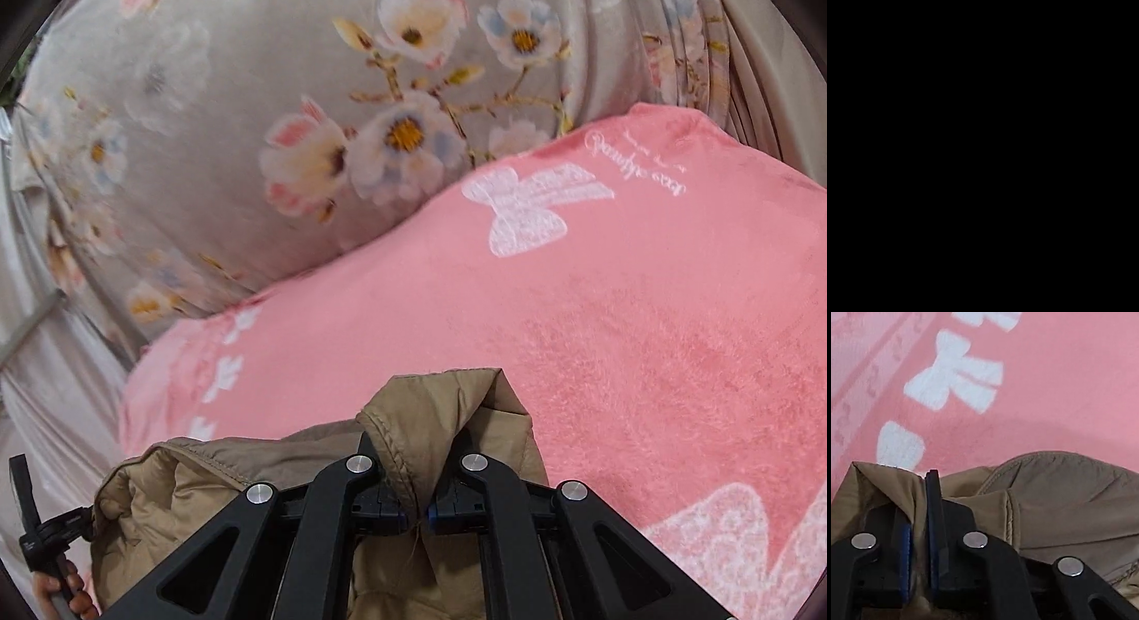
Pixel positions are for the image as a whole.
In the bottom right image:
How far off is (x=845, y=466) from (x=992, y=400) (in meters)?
0.15

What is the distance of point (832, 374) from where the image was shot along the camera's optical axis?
266mm

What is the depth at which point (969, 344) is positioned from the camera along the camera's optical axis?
33.2 cm

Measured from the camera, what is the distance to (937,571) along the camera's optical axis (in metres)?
0.07

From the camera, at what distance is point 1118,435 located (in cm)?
32.7

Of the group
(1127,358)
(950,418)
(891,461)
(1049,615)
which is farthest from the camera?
(1127,358)

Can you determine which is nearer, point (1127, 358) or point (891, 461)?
point (891, 461)

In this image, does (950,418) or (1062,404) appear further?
(1062,404)

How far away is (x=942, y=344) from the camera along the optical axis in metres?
0.32

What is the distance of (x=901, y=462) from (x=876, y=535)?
16.7 centimetres

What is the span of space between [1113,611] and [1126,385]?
37.4 centimetres

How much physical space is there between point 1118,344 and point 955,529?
43.4 centimetres

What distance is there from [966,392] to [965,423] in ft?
0.12

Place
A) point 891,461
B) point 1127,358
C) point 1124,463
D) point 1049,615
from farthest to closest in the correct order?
point 1127,358, point 1124,463, point 891,461, point 1049,615

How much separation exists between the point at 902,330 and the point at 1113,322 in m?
0.34

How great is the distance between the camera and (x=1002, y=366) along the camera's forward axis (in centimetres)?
33.0

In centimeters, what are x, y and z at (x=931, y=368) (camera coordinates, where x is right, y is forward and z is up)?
(-5.3, 29.6, 9.8)

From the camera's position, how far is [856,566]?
0.07 m

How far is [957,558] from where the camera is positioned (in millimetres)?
77

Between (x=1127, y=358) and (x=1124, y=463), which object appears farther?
(x=1127, y=358)

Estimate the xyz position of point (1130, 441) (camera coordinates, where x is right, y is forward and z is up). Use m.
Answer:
(0.169, 0.328, 0.020)

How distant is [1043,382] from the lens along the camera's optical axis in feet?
1.10

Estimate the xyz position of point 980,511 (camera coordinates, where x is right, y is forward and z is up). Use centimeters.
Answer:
(-0.1, 11.2, -1.7)
